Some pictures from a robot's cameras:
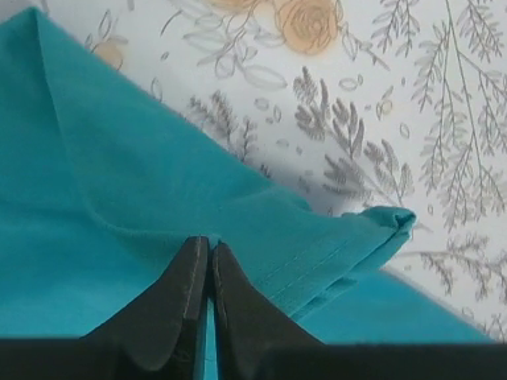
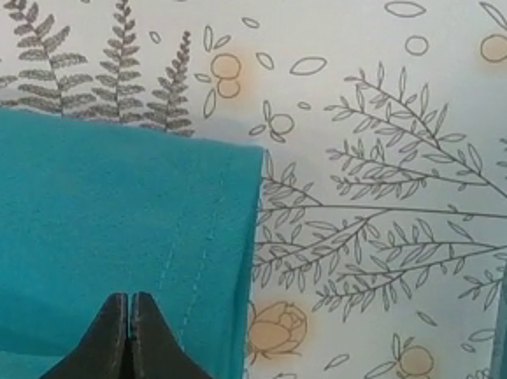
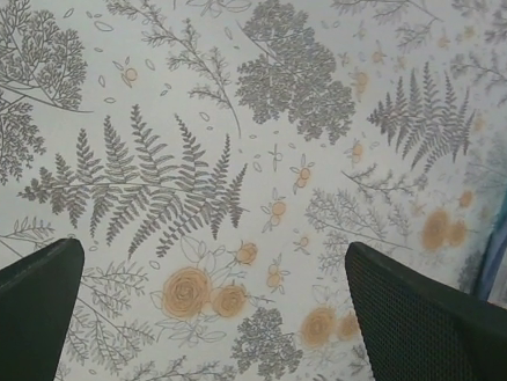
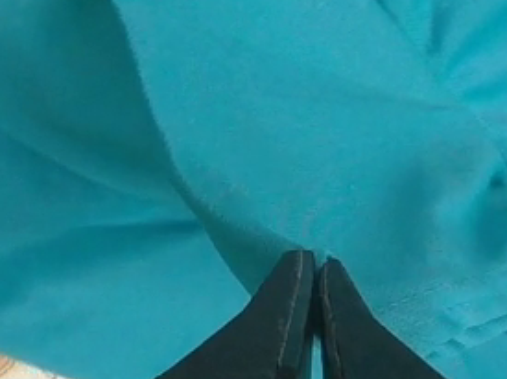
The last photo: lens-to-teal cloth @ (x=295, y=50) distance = 20.5 cm
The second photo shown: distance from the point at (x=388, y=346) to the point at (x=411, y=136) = 6.6 cm
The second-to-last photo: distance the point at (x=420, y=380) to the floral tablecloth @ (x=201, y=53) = 25.4 cm
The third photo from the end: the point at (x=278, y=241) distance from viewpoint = 21.9 cm
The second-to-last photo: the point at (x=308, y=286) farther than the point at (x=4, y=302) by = 30.9 cm
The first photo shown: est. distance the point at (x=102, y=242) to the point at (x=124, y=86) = 6.8 cm
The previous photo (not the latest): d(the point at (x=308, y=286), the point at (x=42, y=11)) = 29.3 cm
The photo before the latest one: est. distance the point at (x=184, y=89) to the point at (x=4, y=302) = 22.9 cm
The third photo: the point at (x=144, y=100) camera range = 28.7 cm
